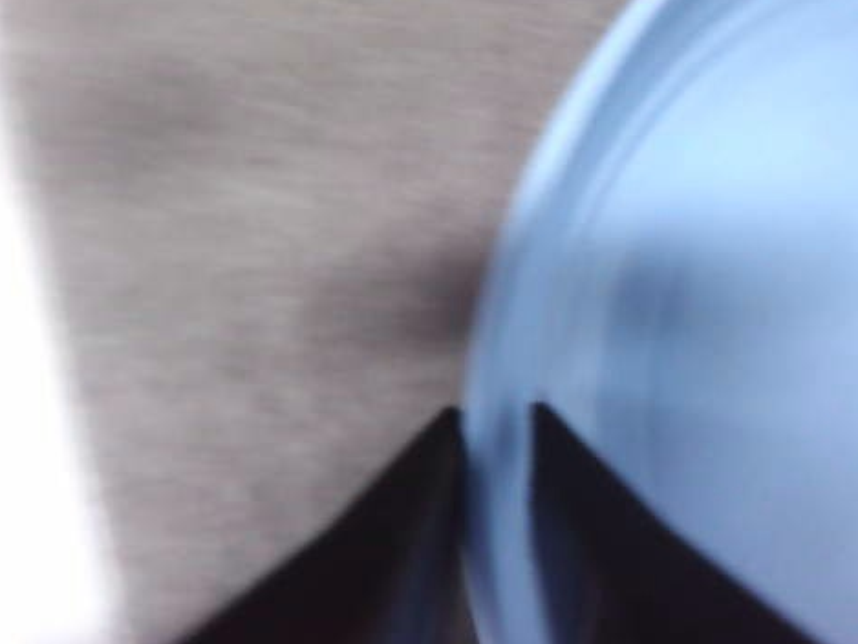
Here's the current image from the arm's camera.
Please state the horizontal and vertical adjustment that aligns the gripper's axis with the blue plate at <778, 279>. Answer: 5.1 centimeters right, then 1.0 centimeters up
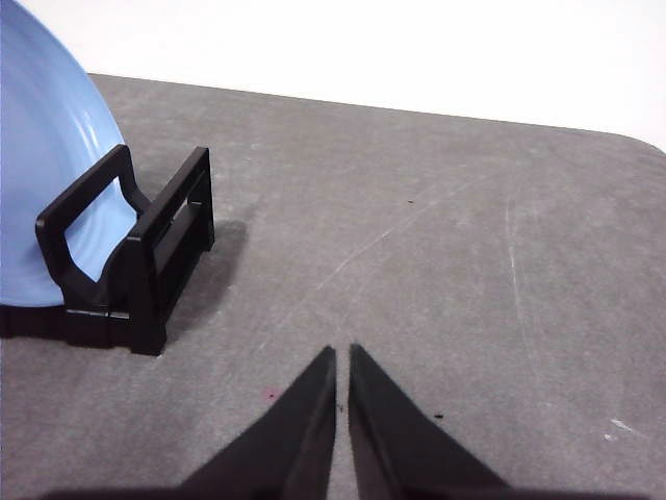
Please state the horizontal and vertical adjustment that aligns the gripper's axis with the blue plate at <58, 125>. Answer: 19.7 centimeters left, then 3.3 centimeters up
